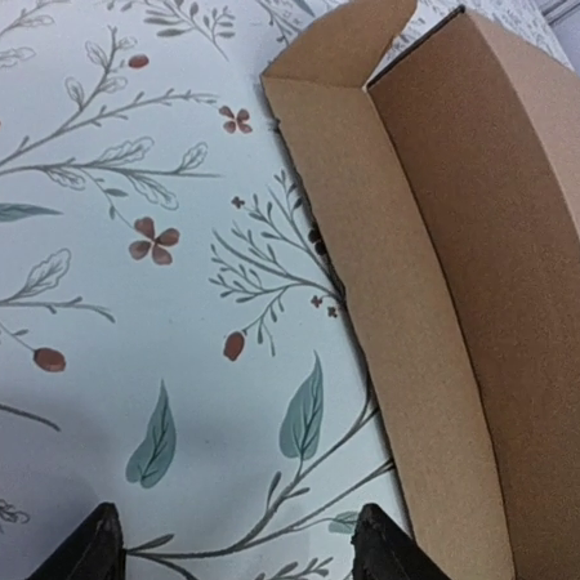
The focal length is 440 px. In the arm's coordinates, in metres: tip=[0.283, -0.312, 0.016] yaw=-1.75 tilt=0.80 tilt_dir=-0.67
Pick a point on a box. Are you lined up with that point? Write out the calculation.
Box: at (465, 181)
Going straight down, the gripper lands at: (211, 515)
Gap right in the image ≈ 0.086 m
Gap up in the image ≈ 0.107 m
Image right, in the arm's axes = (cos(yaw), sin(yaw)) = (cos(-1.75), sin(-1.75)) = (-0.178, -0.984)
Image up, in the arm's axes = (-sin(yaw), cos(yaw)) = (0.984, -0.178)
Move = gap right × image right + gap up × image up = 0.086 × (-0.178, -0.984) + 0.107 × (0.984, -0.178) = (0.090, -0.104) m
New position = tip + move = (0.283, -0.312) + (0.090, -0.104) = (0.373, -0.416) m
Length of the move = √(0.090² + (-0.104)²) = 0.138 m
Lined up (within 0.02 m)? 0.138 ≥ 0.02, so no
